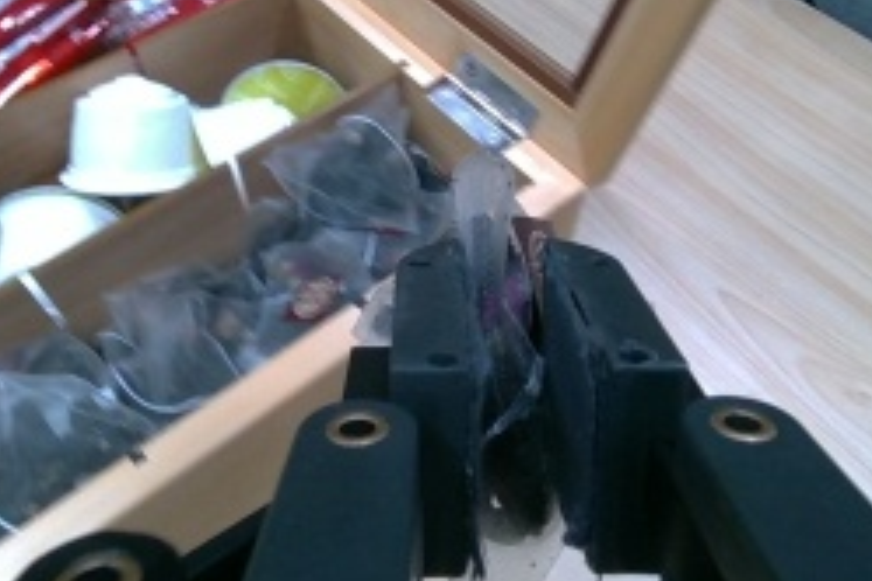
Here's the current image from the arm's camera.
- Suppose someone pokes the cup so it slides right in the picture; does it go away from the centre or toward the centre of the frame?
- Toward the centre.
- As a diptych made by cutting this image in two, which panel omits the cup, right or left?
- Right.
